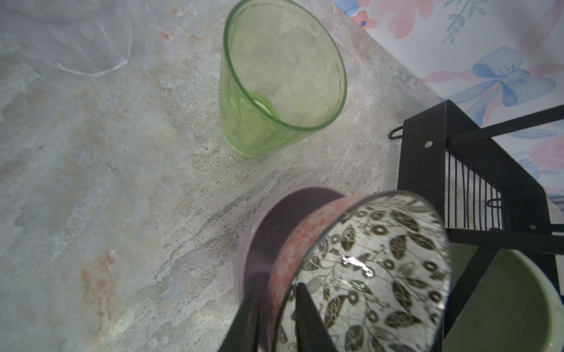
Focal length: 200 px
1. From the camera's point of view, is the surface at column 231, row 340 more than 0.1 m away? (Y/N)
N
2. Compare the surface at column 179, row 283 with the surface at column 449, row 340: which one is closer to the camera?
surface at column 179, row 283
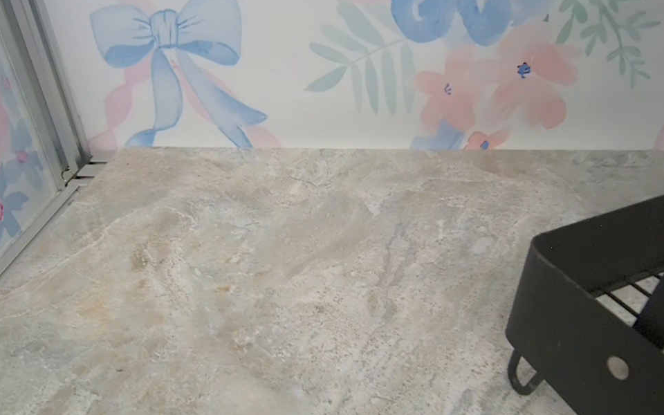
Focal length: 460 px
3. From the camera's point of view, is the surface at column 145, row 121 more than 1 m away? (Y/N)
N
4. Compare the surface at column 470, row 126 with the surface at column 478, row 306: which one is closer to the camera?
surface at column 478, row 306
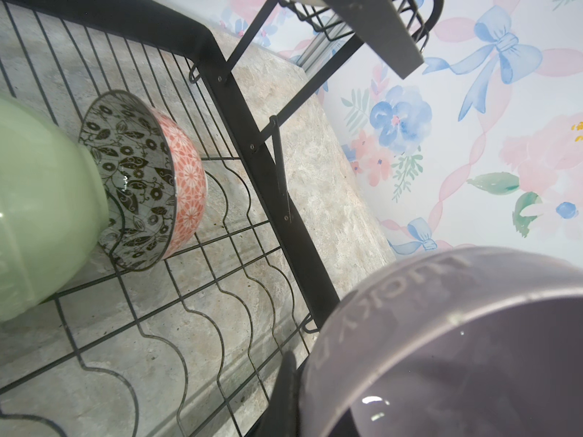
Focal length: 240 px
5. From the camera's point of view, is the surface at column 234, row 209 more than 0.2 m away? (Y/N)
Y
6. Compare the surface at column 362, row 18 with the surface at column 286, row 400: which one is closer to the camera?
surface at column 286, row 400
